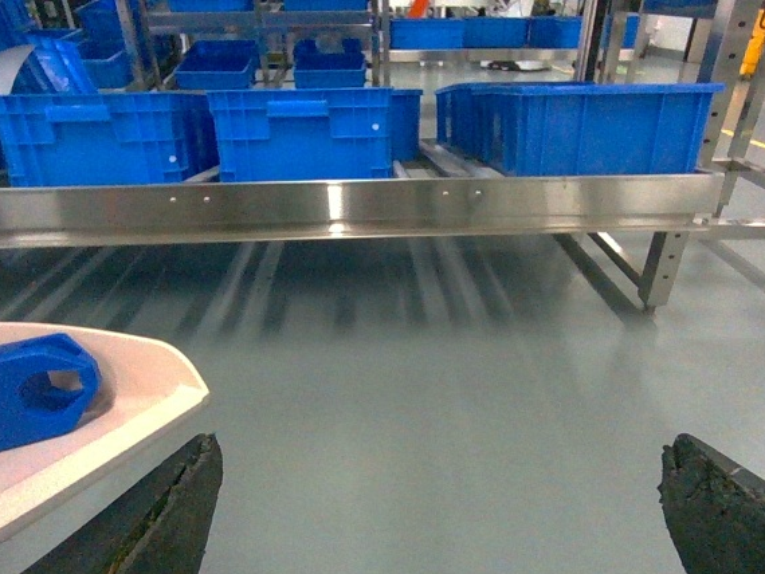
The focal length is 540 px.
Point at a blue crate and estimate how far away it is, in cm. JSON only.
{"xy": [278, 134], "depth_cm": 92.2}
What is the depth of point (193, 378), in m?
0.283
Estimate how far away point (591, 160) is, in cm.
94.6
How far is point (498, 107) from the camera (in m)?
1.085
